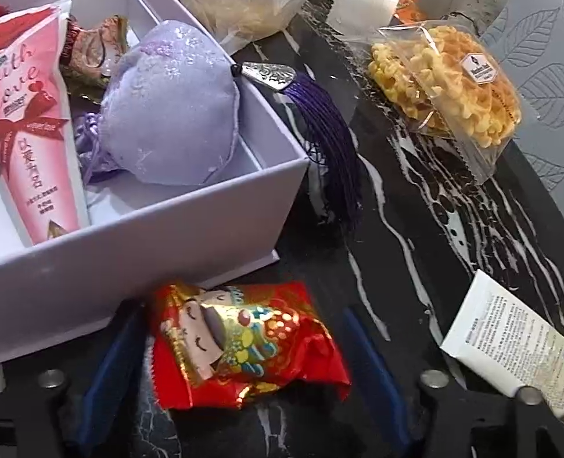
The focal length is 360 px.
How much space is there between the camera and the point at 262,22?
0.215 meters

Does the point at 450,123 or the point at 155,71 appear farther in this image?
the point at 450,123

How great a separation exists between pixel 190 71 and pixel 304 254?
0.282 ft

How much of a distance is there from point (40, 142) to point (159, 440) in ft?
0.392

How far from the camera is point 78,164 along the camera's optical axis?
0.391ft

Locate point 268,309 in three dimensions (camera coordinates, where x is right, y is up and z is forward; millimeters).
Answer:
(-4, -23, 100)

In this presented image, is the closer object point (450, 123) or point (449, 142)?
point (450, 123)

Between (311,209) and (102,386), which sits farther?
(311,209)

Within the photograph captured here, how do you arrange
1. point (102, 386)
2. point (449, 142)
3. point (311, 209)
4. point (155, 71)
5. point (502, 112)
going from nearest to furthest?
point (102, 386)
point (155, 71)
point (311, 209)
point (502, 112)
point (449, 142)

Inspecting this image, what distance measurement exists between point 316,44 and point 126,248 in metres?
0.239

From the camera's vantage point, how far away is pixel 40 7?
0.417 feet

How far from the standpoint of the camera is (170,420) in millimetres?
104

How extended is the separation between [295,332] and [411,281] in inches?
3.14

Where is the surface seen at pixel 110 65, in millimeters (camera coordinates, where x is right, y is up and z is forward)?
(-84, 82, 150)

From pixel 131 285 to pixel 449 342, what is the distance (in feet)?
0.412

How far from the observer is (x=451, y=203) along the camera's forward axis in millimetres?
191

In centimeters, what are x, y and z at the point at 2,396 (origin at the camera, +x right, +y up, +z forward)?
(-6.5, -4.2, 5.8)

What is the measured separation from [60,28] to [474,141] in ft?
0.738

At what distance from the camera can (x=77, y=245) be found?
0.072 m

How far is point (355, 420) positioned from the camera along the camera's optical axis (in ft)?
0.385

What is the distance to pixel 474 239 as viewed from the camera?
18.0 centimetres

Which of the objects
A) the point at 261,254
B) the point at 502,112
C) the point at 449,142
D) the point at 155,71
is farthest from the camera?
the point at 449,142

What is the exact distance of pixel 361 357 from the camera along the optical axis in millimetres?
100
